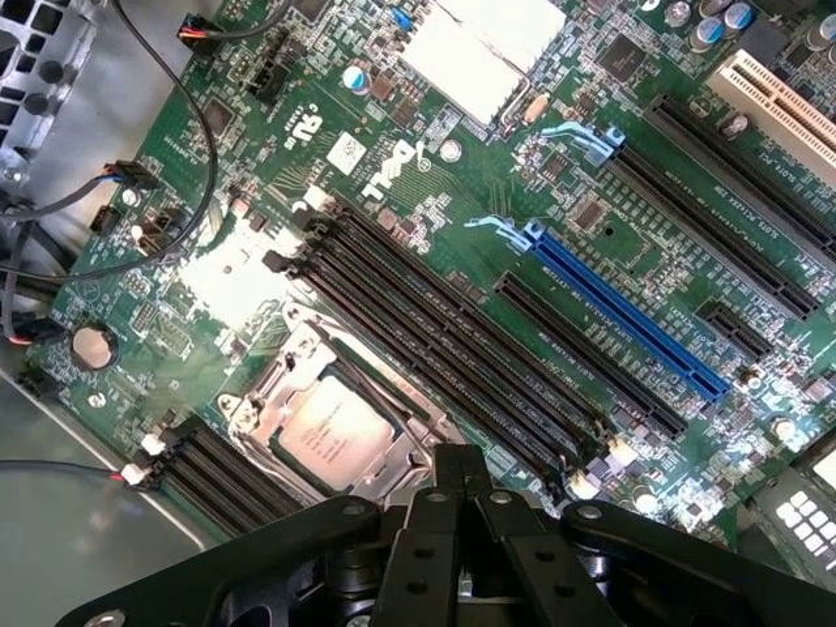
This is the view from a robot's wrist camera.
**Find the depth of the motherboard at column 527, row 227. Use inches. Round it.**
7

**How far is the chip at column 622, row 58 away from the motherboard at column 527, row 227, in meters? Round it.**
0.07

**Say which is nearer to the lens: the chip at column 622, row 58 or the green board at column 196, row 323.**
chip

